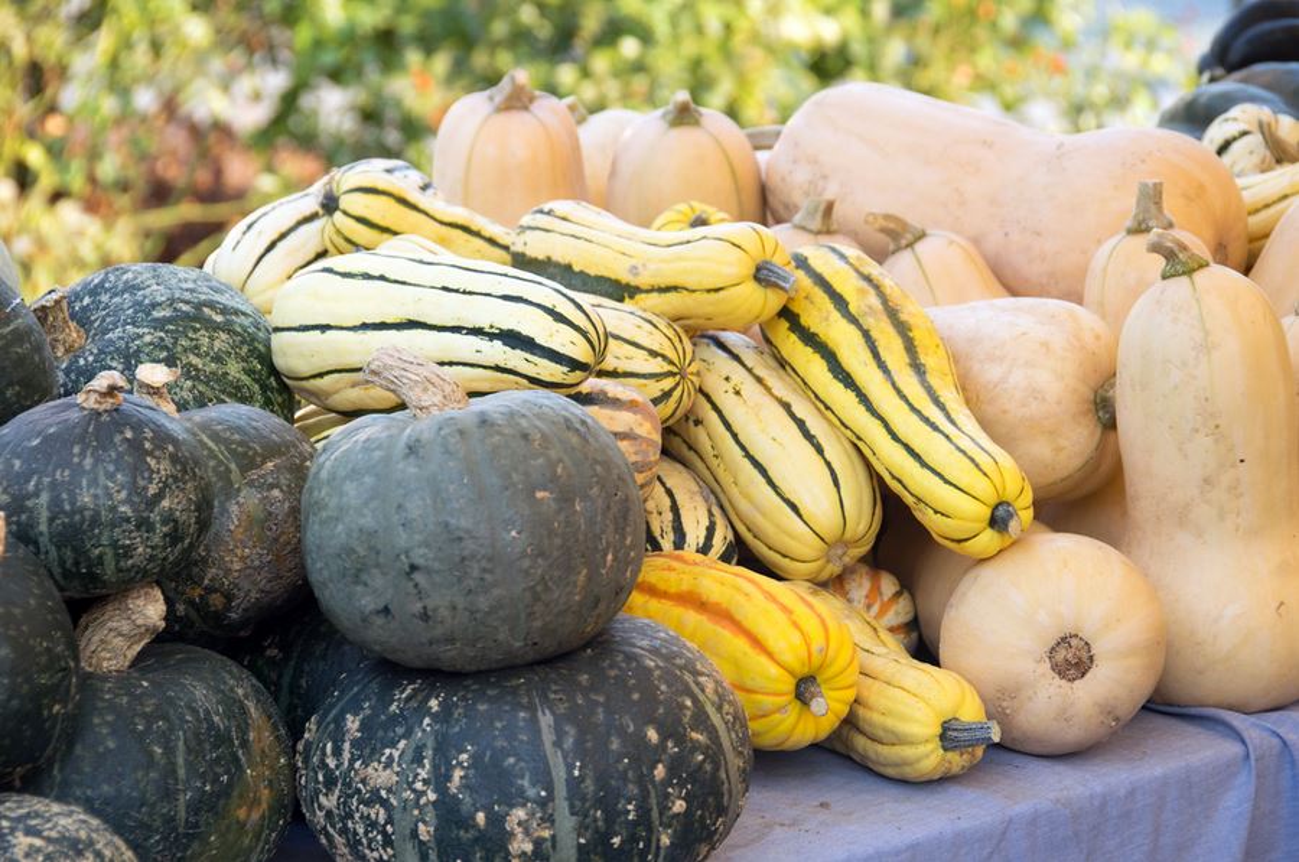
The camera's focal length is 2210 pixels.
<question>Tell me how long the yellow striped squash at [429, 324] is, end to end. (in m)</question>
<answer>0.170 m</answer>
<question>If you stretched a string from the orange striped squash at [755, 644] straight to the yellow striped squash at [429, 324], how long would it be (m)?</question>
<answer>0.233 m</answer>
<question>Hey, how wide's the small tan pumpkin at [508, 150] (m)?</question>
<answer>0.101 m</answer>
